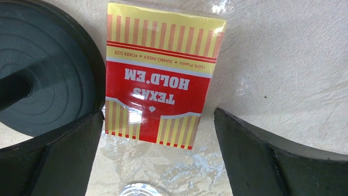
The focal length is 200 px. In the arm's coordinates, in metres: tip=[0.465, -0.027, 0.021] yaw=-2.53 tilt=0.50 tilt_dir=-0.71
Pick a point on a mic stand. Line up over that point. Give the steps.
Mic stand: at (30, 64)
Spot straight below the gripper: (156, 124)
Offset right in the picture ≈ -0.085 m
Offset up in the picture ≈ 0.045 m
Picture right, in the arm's axes = (cos(yaw), sin(yaw)) = (cos(-2.53), sin(-2.53)) = (-0.819, -0.574)
Picture up, in the arm's axes = (-sin(yaw), cos(yaw)) = (0.574, -0.819)
Move = offset right × picture right + offset up × picture up = -0.085 × (-0.819, -0.574) + 0.045 × (0.574, -0.819) = (0.095, 0.012) m
Goal = tip + move = (0.465, -0.027) + (0.095, 0.012) = (0.560, -0.015) m
Length of the move = √(0.095² + 0.012²) = 0.096 m
Already lined up (within 0.02 m)? 0.096 ≥ 0.02, so no
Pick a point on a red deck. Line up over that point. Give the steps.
Red deck: at (160, 70)
Spot straight below the gripper: (156, 124)
Offset right in the picture ≈ 0.005 m
Offset up in the picture ≈ 0.043 m
Picture right, in the arm's axes = (cos(yaw), sin(yaw)) = (cos(-2.53), sin(-2.53)) = (-0.819, -0.574)
Picture up, in the arm's axes = (-sin(yaw), cos(yaw)) = (0.574, -0.819)
Move = offset right × picture right + offset up × picture up = 0.005 × (-0.819, -0.574) + 0.043 × (0.574, -0.819) = (0.021, -0.038) m
Goal = tip + move = (0.465, -0.027) + (0.021, -0.038) = (0.486, -0.065) m
Length of the move = √(0.021² + (-0.038)²) = 0.043 m
Already lined up (within 0.02 m)? 0.043 ≥ 0.02, so no
